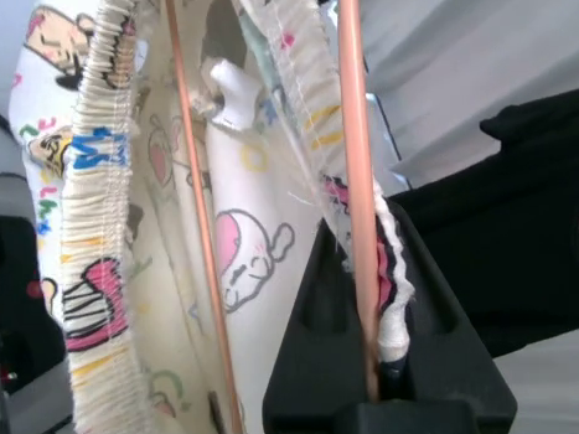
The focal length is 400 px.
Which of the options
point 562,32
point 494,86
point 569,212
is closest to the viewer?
point 569,212

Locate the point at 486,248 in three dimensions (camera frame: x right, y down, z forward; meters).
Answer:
(0.285, 0.046, 0.552)

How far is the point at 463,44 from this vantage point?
1352 mm

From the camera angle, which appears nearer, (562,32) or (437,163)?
(562,32)

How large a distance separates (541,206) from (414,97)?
1165 mm

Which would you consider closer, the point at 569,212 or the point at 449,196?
the point at 569,212

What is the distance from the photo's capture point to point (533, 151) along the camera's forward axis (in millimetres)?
599

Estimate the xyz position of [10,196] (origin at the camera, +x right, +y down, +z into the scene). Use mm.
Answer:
(-509, -37, 778)

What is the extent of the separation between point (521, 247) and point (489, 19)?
107.5 cm

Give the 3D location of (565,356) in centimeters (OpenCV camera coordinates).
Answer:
(91.3, 46.2, 122.3)

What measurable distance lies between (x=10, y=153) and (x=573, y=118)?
1.174m

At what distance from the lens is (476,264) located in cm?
54.8

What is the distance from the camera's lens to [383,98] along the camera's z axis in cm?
171.9

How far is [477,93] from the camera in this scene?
1.329 metres

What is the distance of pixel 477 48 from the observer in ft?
4.275

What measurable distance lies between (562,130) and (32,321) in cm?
92.7

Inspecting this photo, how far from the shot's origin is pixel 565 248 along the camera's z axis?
1.513 feet

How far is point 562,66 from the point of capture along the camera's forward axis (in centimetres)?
108.0

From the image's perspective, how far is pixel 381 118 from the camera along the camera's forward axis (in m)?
1.732

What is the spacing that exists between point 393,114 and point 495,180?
1.133 m

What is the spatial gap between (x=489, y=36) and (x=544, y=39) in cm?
19.1

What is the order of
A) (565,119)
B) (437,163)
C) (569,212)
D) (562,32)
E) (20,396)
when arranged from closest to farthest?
(569,212) < (565,119) < (20,396) < (562,32) < (437,163)
